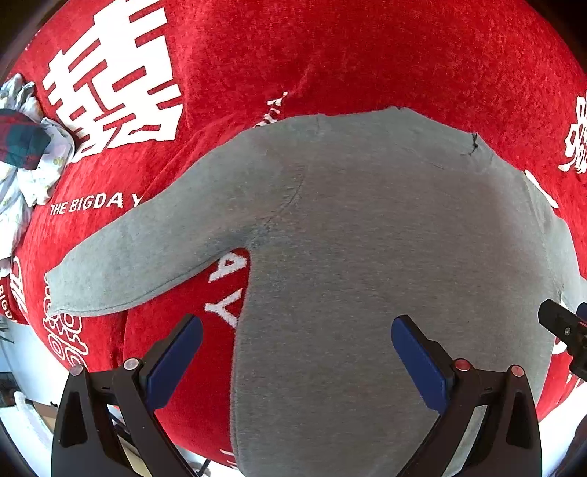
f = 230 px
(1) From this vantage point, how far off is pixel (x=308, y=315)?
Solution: roughly 17.1cm
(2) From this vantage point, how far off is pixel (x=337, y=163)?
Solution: roughly 21.1cm
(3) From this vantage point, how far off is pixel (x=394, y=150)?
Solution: roughly 21.5cm
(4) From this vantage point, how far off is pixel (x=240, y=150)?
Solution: roughly 22.5cm
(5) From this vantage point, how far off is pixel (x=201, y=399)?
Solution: roughly 17.8cm
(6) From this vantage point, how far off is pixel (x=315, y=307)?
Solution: roughly 17.3cm
